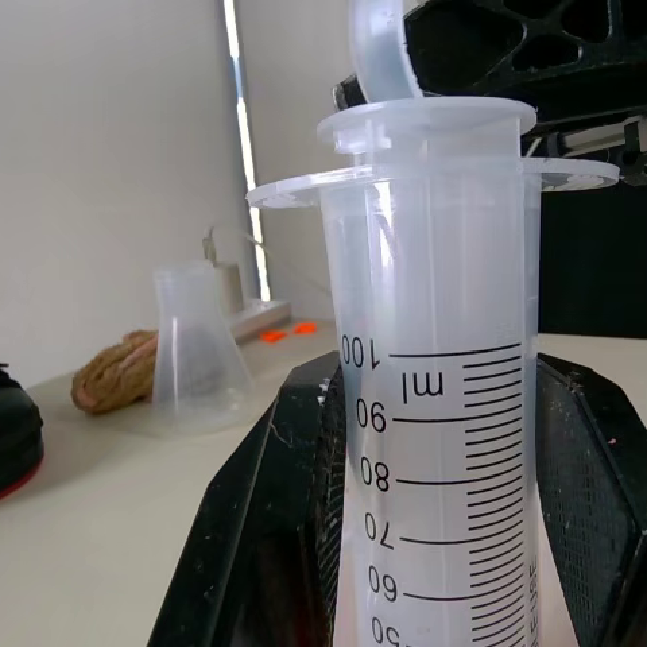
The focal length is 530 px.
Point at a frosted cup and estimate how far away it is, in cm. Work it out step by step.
Pixel: (205, 351)
Edge pixels: (158, 347), (236, 347)
Span in the image = 236 − 158 = 78 px
True span ≈ 6.2 cm
Distance = focal length × true span / span in the image = 530 × 6.2 / 78 = 42.1 cm
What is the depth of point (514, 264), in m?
0.084
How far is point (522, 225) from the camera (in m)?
0.084
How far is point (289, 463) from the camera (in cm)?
6.7
